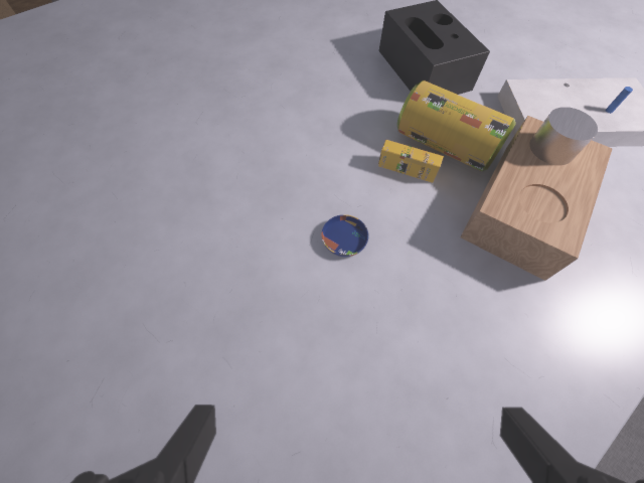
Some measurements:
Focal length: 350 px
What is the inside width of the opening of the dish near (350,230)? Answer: 5 centimetres
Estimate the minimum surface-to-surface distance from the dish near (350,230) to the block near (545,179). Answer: 10 centimetres
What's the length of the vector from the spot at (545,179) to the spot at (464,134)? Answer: 10 centimetres
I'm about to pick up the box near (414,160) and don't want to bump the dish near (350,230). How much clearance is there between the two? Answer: 9 centimetres
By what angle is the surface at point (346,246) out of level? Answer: 0 degrees
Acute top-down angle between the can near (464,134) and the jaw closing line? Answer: 34 degrees
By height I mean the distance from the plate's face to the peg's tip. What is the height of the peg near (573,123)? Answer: 4 centimetres
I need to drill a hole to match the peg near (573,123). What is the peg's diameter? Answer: 5 centimetres
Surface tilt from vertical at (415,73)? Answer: 0 degrees
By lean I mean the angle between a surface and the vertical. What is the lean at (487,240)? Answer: 0 degrees
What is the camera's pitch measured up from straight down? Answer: 29 degrees
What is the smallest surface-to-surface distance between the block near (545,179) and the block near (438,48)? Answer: 11 centimetres
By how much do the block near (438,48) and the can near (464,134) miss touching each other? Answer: 2 centimetres
